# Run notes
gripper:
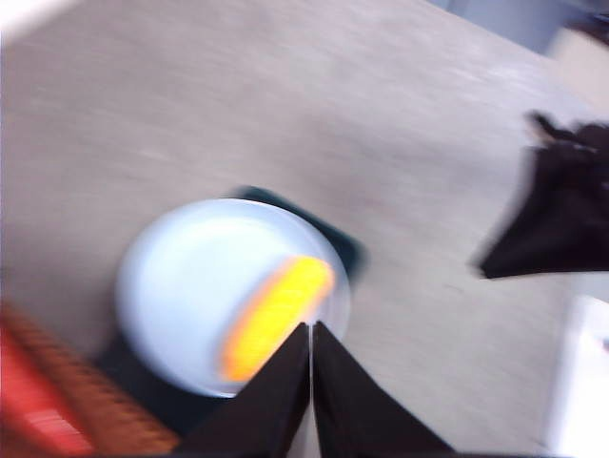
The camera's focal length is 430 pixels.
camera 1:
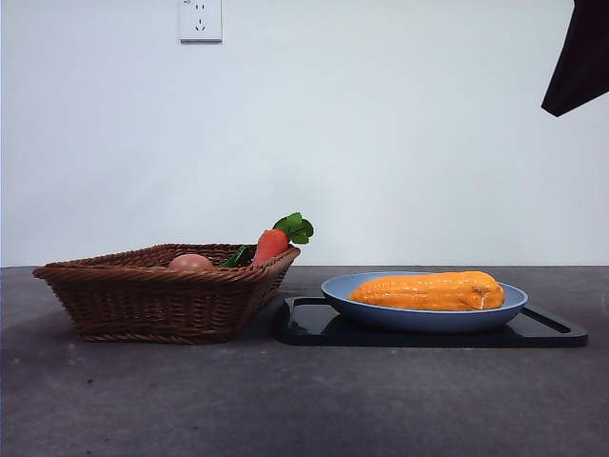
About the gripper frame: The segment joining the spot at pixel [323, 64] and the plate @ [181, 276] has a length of 40.4 centimeters.
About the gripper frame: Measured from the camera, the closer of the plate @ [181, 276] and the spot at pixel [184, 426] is the spot at pixel [184, 426].
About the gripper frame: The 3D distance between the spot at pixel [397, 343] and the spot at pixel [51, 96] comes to 51.4 centimeters.
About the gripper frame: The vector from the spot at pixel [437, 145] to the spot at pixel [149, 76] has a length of 40.8 centimeters.
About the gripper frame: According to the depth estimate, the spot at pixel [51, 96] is 54.5 centimeters from the camera.
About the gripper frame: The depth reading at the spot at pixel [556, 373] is 45.4 centimeters.
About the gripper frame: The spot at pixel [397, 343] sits 44.6 centimeters from the camera.
